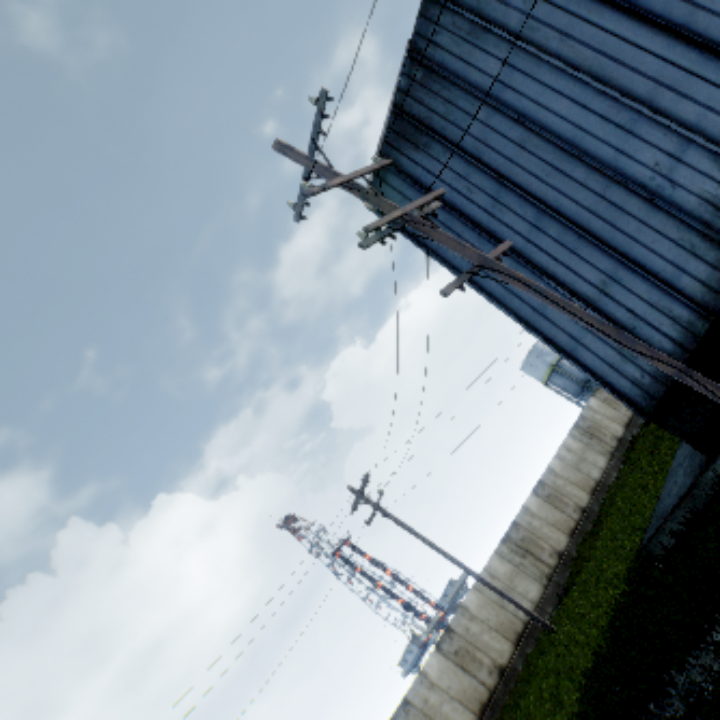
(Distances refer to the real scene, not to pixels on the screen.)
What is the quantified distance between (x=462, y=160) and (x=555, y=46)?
3.53 metres

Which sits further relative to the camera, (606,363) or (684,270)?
(606,363)

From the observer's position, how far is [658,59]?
12.5 meters

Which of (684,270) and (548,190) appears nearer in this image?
(684,270)

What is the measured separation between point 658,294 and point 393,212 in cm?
695

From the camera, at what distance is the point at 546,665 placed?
22855 millimetres

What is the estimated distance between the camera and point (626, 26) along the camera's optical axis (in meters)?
12.7

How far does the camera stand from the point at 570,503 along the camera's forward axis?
36455 mm

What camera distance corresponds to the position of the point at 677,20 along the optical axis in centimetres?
1198

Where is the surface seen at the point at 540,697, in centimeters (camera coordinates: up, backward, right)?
(-988, -2026, 540)

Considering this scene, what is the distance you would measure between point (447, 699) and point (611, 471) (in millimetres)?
17724

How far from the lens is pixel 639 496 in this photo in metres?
25.2

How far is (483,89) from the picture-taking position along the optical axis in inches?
611

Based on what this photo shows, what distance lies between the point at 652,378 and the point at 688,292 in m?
2.17

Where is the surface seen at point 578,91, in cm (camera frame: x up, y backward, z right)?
(567, -1383, 463)

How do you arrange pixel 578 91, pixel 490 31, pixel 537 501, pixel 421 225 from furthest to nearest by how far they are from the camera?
pixel 537 501 > pixel 490 31 > pixel 578 91 > pixel 421 225

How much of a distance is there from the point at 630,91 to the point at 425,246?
6793mm

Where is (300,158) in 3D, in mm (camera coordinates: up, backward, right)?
(3242, -11028, -885)

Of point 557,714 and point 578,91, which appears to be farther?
point 557,714

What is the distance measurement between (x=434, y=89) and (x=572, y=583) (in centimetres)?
2337

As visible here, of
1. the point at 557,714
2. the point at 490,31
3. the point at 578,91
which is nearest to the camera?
the point at 578,91

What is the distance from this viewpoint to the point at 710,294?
13103mm

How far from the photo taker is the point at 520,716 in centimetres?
2179
